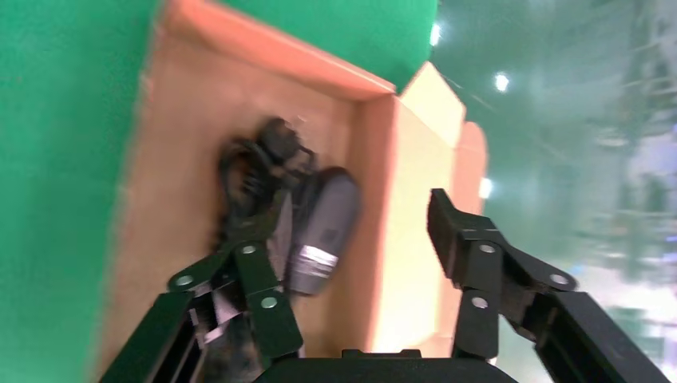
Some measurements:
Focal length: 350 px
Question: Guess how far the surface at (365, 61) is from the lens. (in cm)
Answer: Its depth is about 34.0 cm.

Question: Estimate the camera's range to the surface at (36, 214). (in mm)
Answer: Estimated at 190 mm.

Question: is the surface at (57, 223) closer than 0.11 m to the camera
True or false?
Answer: false

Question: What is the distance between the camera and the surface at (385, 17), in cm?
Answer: Somewhere near 35.8 cm.

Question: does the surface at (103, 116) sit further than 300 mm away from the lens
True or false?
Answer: false

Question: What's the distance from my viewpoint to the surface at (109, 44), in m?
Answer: 0.213 m.

